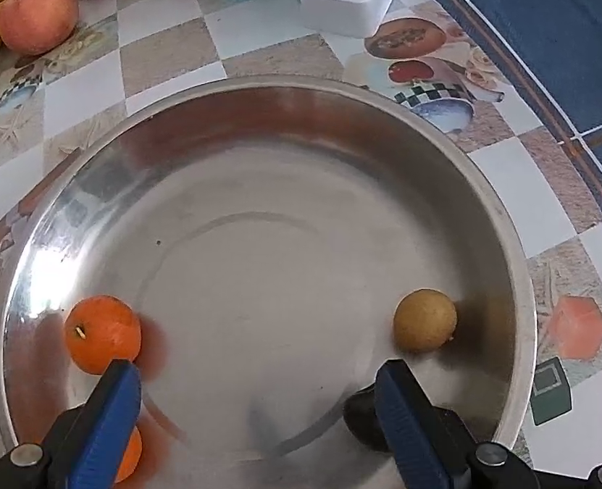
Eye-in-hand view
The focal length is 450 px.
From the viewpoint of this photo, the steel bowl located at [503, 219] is 16.0 cm away.
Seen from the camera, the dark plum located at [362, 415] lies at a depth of 15.4 cm.
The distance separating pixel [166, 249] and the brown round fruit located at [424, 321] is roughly 12.8 cm.
